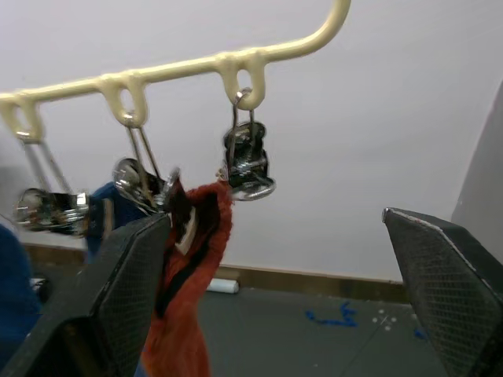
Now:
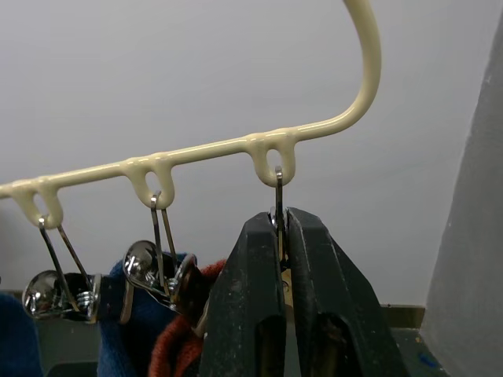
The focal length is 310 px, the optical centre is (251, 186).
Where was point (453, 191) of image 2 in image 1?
[467, 171]
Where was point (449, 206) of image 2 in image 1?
[461, 186]
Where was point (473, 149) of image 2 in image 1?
[493, 129]
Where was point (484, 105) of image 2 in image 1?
out of view
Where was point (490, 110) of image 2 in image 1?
out of view
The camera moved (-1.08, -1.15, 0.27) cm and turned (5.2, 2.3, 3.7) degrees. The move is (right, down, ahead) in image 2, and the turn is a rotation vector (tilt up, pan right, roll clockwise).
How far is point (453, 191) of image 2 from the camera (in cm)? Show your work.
Same point in image 1: (467, 171)
Lens distortion: small
Without the rotation = (467, 171) rotated by (-5.2, -2.3, -3.7) degrees = (448, 186)
Shift in x = 448 - 453 = -5 px, too small to triangulate
Depth by eye ≈ 74.7 cm
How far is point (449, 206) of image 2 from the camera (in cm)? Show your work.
Same point in image 1: (461, 186)
Lens distortion: small
Without the rotation = (461, 186) rotated by (-5.2, -2.3, -3.7) degrees = (444, 201)
Shift in x = 444 - 449 = -5 px, too small to triangulate
Depth by eye ≈ 76.4 cm
